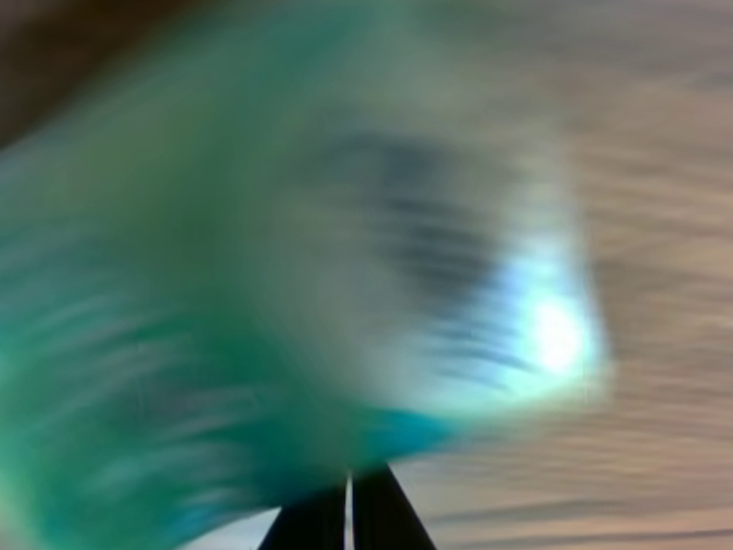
Question: Who is nearer to the camera, the point at (x=168, y=151) or the point at (x=479, y=385)?
(A) the point at (x=168, y=151) (B) the point at (x=479, y=385)
Answer: (A)

Question: From this vantage point, how far off is the point at (x=592, y=346)?
(A) 1.8 in (B) 3.7 in (C) 8.0 in
Answer: (B)

Question: In terms of distance to the camera, which is greater: the point at (x=198, y=519) or the point at (x=728, y=206)?
(A) the point at (x=198, y=519) (B) the point at (x=728, y=206)
Answer: (A)

Question: Please give distance of the point at (x=728, y=206) from the point at (x=198, y=519).
(A) 6.2 in (B) 4.2 in
Answer: (B)

Question: What's the distance to the point at (x=114, y=233) from the camera position?
(A) 1.1 in (B) 1.8 in (C) 3.1 in (D) 5.2 in
Answer: (C)

